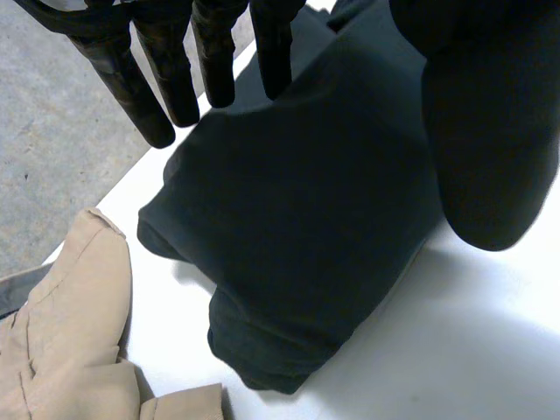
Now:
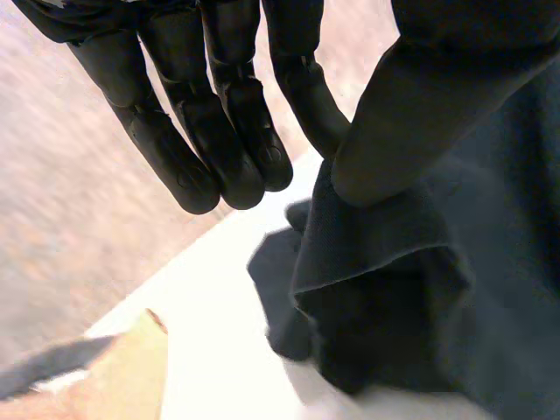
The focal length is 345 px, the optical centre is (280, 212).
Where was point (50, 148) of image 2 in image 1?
out of view
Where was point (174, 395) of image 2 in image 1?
[142, 281]
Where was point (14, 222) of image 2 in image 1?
out of view
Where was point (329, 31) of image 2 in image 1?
out of view
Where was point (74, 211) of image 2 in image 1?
out of view
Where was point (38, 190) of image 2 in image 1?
out of view
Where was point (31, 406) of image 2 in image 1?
out of view
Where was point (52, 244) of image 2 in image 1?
out of view
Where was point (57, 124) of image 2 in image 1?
out of view
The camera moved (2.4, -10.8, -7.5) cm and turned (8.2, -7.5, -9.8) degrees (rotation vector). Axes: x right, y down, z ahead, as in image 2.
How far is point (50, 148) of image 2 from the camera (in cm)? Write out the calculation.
Same point in image 1: out of view, so can't triangulate
Depth ≈ 55.0 cm
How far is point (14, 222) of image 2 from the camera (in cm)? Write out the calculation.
Same point in image 1: out of view, so can't triangulate
Depth ≈ 54.4 cm
